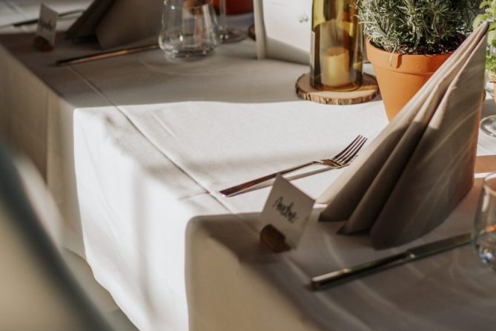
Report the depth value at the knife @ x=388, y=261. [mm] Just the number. 1543
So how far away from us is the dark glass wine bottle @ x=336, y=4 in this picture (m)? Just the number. 1.994
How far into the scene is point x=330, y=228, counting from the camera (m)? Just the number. 1.615
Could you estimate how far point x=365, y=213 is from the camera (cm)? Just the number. 159.4
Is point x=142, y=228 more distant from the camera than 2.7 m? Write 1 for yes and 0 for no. 0
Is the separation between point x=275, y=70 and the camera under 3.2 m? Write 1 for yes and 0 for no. 1
